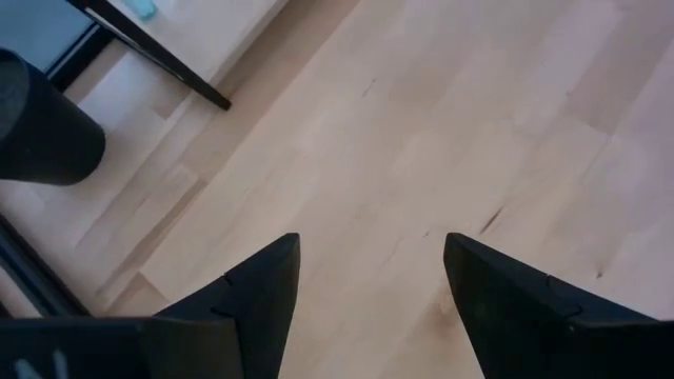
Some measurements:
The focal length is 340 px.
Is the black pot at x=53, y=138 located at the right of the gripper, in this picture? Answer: No.
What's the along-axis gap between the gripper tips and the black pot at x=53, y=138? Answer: 215 millimeters.
